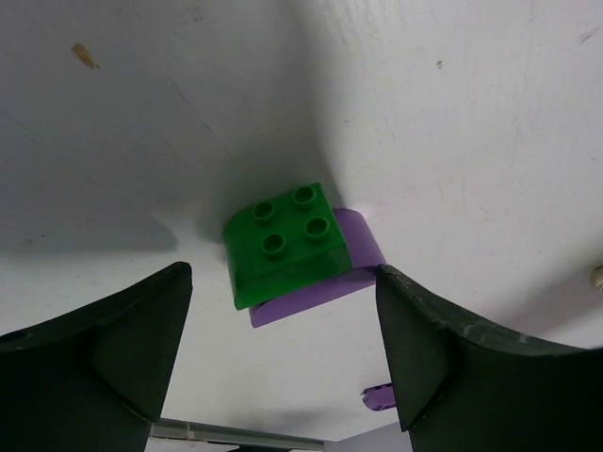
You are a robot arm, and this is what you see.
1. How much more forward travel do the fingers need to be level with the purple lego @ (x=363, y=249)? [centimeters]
0.9 cm
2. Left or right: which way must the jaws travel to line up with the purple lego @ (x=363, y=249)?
Right
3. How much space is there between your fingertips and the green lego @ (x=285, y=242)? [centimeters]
2.2 cm
